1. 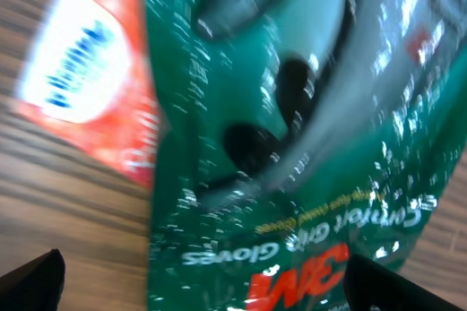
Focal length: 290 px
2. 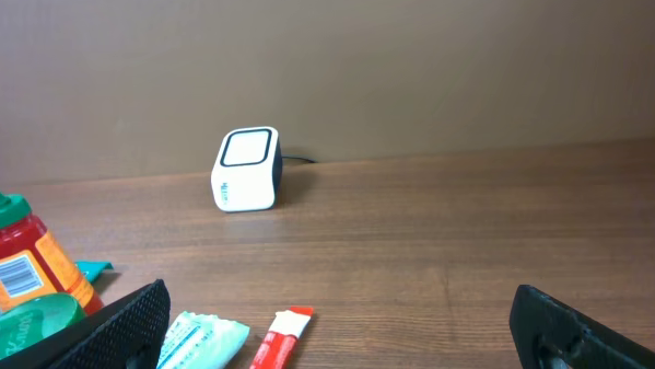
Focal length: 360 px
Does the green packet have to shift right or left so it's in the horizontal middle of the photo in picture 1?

left

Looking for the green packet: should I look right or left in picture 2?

left

